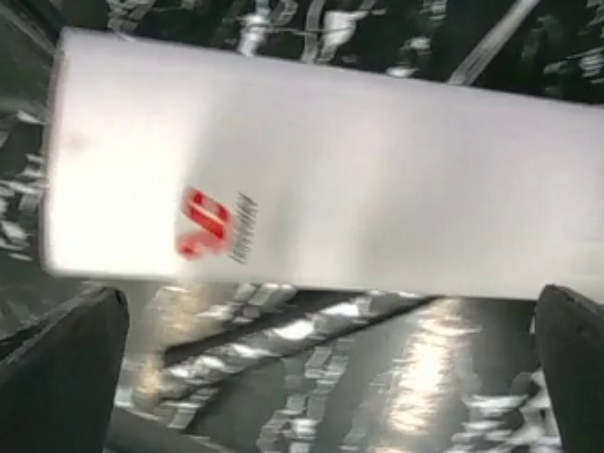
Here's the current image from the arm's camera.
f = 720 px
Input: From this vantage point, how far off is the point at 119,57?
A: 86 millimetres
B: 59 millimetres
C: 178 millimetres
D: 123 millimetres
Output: C: 178 millimetres
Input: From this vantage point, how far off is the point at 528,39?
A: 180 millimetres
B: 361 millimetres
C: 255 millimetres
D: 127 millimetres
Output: B: 361 millimetres
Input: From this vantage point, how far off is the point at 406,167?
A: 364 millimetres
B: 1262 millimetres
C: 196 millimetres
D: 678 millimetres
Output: C: 196 millimetres
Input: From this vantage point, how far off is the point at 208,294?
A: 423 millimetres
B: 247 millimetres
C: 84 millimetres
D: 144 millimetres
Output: A: 423 millimetres
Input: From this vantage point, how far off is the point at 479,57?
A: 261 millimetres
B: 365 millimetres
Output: B: 365 millimetres
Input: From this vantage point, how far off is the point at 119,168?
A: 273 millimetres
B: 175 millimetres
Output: B: 175 millimetres
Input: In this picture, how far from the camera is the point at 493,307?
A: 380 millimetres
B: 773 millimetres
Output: A: 380 millimetres
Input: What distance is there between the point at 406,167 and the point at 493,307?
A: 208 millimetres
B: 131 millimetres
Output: A: 208 millimetres
